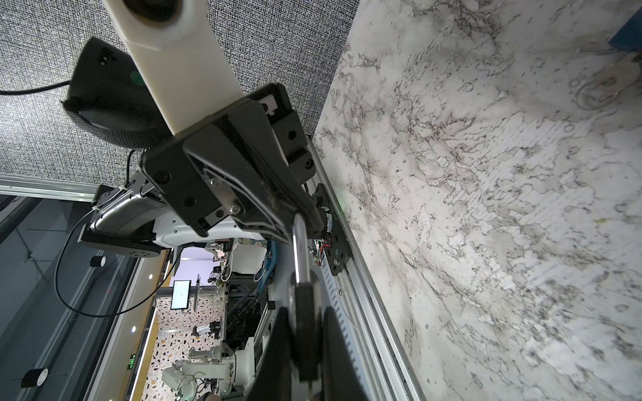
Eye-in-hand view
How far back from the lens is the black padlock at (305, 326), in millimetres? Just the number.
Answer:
73
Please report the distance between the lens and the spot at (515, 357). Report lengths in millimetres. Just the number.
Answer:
175
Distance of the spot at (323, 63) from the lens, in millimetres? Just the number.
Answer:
595
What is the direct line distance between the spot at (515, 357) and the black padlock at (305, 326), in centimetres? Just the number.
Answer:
20.7
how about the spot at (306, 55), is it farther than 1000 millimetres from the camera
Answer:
no
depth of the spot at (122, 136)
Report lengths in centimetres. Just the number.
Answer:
18.3
